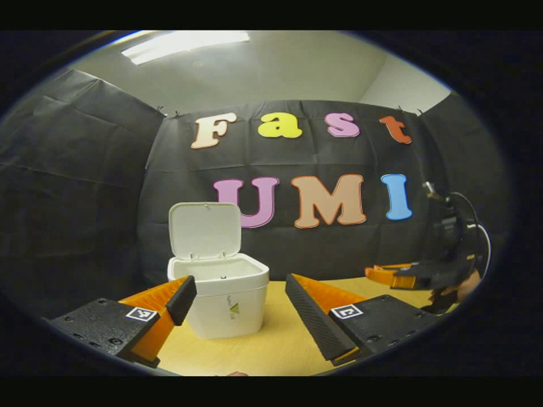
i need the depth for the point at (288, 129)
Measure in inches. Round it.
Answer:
Around 35 inches.
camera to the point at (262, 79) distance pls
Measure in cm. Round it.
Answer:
Around 175 centimeters.
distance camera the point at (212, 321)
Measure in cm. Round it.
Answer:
Around 30 centimeters.
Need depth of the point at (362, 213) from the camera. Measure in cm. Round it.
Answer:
Around 74 centimeters.
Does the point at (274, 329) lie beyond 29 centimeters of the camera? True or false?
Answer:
True.
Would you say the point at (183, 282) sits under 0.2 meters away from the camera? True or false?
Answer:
True.
